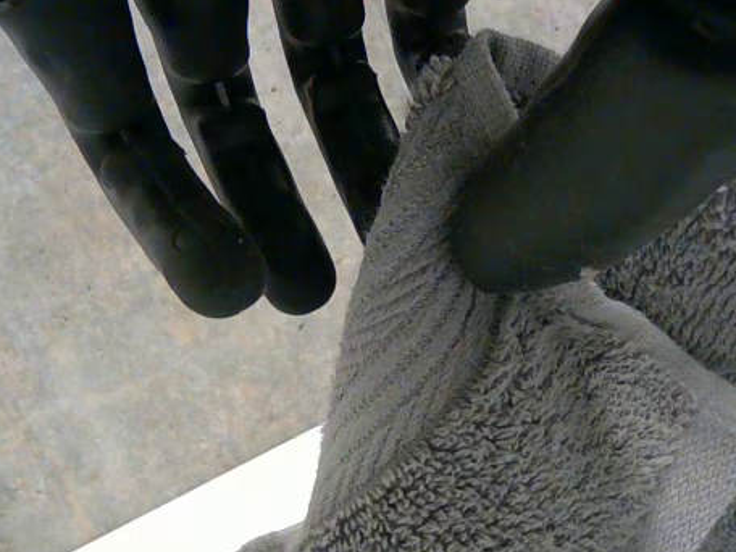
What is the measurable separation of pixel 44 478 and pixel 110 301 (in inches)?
7.10

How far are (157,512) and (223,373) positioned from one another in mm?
148

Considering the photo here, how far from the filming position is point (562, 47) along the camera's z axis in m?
0.67

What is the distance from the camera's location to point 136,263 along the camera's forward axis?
604mm

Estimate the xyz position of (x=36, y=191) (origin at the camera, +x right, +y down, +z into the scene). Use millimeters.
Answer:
(-295, -75, 584)

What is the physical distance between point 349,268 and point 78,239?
252 mm

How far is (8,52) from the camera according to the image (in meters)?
0.57

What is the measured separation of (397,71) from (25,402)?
1.553ft

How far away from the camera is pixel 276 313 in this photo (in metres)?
0.63

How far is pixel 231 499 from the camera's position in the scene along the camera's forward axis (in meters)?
0.56

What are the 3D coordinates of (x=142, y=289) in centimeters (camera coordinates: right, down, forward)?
(-21.1, 1.4, 60.7)

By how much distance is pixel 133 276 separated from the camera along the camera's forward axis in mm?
604

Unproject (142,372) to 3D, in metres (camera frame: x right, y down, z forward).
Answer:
(-0.214, 0.093, 0.612)

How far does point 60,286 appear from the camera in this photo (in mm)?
593

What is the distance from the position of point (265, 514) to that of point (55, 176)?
352 millimetres

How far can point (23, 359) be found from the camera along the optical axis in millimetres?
591

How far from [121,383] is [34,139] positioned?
0.762 feet

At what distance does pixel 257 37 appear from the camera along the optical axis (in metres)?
0.61
